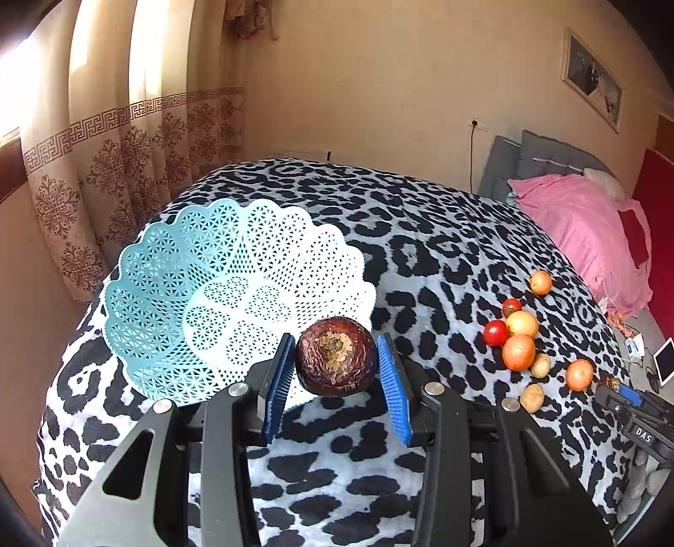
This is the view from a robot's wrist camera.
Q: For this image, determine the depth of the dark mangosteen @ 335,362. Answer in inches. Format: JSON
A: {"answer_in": 4.5}
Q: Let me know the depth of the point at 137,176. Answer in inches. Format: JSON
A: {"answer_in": 21.7}
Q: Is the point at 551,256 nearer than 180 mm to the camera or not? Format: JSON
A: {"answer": false}
